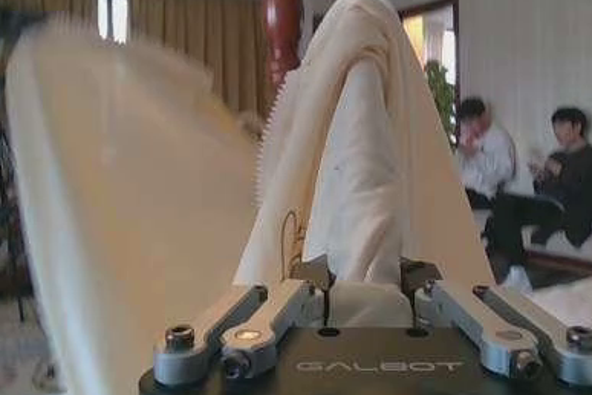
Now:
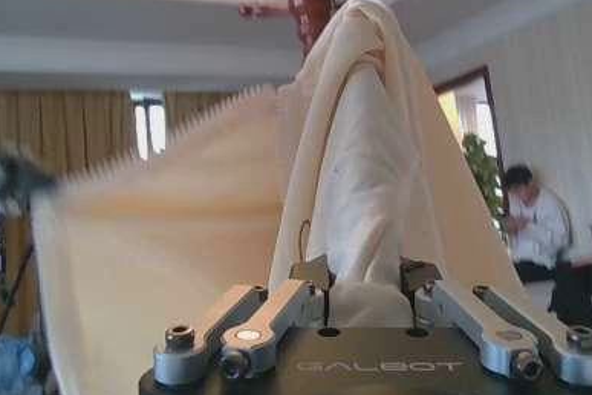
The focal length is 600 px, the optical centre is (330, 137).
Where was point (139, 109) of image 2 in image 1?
out of view
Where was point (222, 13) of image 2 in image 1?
out of view
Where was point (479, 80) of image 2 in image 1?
[448, 8]
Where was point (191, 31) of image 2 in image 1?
out of view
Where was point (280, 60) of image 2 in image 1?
out of view
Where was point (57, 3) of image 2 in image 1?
out of view
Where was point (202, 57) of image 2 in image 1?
out of view
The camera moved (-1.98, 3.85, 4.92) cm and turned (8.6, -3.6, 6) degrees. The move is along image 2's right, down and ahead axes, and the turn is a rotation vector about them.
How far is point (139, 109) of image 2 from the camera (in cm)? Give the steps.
Match in image 1: out of view, so can't triangulate
Depth by eye ≈ 517.0 cm
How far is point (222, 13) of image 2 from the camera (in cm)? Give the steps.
Match in image 1: out of view, so can't triangulate
Depth by eye ≈ 417.3 cm
